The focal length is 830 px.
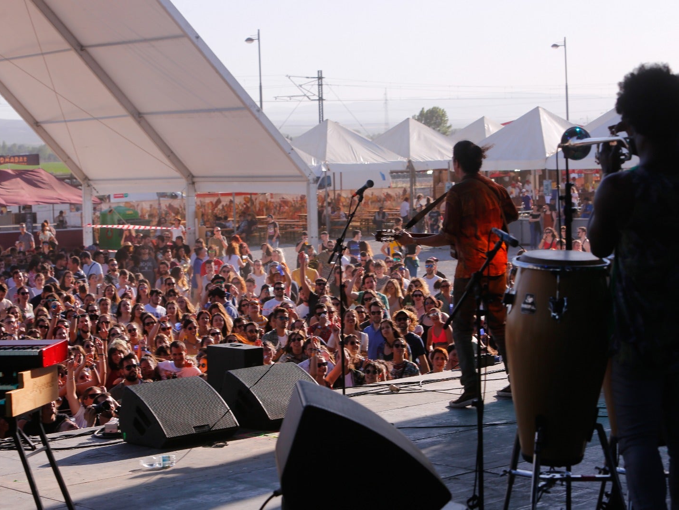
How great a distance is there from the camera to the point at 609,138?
9.18ft

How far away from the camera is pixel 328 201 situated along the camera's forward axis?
26.5 m

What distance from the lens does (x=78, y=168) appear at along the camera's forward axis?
656 inches

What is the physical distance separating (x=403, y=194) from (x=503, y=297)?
31.6 meters

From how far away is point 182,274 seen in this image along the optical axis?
13165 millimetres

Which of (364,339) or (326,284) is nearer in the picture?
(364,339)

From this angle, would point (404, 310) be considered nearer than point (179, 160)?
Yes

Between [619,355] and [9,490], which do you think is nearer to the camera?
[619,355]

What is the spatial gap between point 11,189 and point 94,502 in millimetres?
20637

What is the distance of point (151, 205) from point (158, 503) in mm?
36799

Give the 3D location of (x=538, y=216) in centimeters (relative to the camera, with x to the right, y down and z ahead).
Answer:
(520, -102, 2171)

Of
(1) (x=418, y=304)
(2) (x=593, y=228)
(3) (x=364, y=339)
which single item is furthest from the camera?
(1) (x=418, y=304)

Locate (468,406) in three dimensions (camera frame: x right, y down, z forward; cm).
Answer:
(81, 96, 525)

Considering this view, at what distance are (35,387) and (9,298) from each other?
919 centimetres

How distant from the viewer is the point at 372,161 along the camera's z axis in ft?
69.7

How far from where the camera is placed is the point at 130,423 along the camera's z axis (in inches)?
200

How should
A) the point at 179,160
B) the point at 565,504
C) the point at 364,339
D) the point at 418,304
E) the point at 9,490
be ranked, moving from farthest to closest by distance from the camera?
the point at 179,160
the point at 418,304
the point at 364,339
the point at 9,490
the point at 565,504

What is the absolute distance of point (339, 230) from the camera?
26567 mm

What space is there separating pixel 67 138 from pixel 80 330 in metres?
8.37

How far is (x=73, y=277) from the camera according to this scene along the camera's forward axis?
41.6 ft

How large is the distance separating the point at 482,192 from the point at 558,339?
2.06 m

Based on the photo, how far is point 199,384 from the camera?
537 centimetres

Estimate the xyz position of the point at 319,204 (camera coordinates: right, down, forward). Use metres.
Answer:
(-0.78, -1.97, 32.02)
